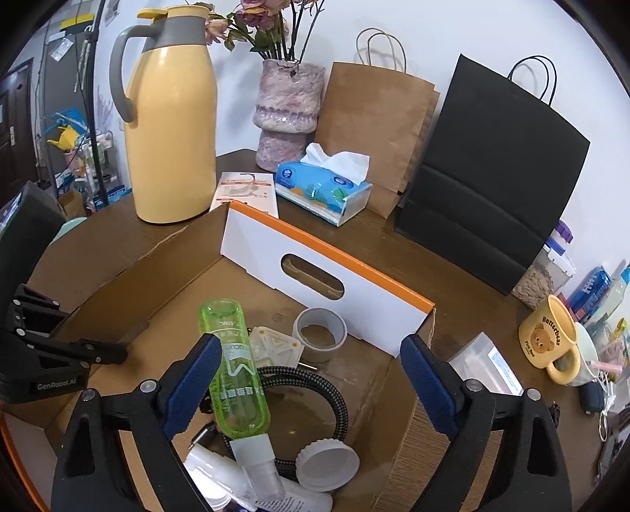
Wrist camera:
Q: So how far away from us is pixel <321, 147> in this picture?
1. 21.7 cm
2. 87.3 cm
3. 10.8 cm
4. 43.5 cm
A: 4
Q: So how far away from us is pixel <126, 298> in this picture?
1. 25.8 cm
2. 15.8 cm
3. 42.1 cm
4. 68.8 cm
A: 2
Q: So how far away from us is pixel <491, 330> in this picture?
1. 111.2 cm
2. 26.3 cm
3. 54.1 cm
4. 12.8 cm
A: 2
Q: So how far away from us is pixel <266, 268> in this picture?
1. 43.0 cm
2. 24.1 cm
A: 2
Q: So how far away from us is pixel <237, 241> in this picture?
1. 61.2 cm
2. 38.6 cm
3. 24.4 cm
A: 3
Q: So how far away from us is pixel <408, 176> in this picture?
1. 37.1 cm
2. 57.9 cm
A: 1
